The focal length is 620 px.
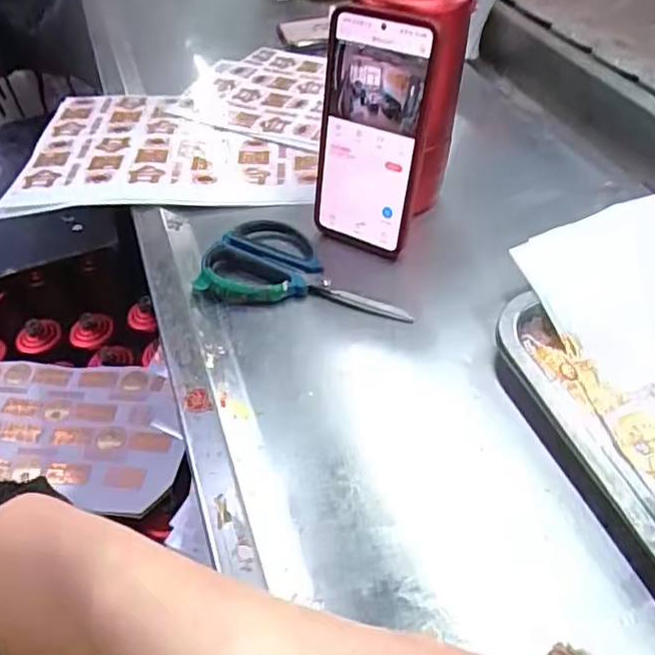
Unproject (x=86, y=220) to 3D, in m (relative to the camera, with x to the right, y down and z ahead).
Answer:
(-0.451, -0.199, 1.155)

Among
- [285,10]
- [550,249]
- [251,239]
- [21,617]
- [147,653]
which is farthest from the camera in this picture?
[285,10]

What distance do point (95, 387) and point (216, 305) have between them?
1.805 feet

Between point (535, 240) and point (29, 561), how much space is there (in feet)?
1.27

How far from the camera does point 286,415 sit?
1.285 feet

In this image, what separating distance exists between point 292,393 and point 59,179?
0.33m

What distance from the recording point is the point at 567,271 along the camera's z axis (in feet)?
1.42

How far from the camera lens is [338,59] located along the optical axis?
44.7 centimetres

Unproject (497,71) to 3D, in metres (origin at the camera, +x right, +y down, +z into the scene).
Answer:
(0.217, -0.327, 0.797)

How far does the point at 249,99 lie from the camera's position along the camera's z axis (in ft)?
2.27

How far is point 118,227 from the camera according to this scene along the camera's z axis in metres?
1.17

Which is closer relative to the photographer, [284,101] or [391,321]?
[391,321]

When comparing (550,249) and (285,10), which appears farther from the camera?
(285,10)

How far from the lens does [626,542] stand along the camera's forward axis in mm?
324

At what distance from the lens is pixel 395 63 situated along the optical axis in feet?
1.40

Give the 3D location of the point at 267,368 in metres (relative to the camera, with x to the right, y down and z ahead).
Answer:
(-0.041, 0.028, 0.420)

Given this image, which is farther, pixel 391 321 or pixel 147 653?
pixel 391 321

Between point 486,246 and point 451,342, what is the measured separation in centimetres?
12.1

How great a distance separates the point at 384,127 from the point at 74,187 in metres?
0.29

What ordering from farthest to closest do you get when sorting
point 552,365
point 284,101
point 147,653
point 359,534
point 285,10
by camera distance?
point 285,10 > point 284,101 > point 552,365 > point 359,534 > point 147,653

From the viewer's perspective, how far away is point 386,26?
0.42 m

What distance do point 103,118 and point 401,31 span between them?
367 millimetres

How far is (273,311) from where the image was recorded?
0.46 metres
